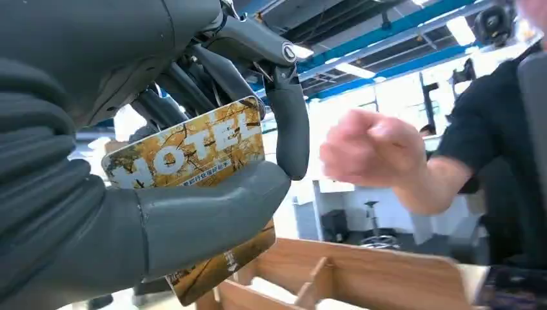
Please tell me the depth of point [259, 263] as seen from the camera. Use feet. -> 1.0 ft.
Could you work out the distance between point [259, 263] and point [391, 201] (feet)? -> 8.9 ft.
From where this photo was taken, how far away is point [391, 201] (feet)? -> 9.0 ft.
Work out how far point [389, 245] is from the camera's viewpoint. Use feet. -> 8.6 ft.
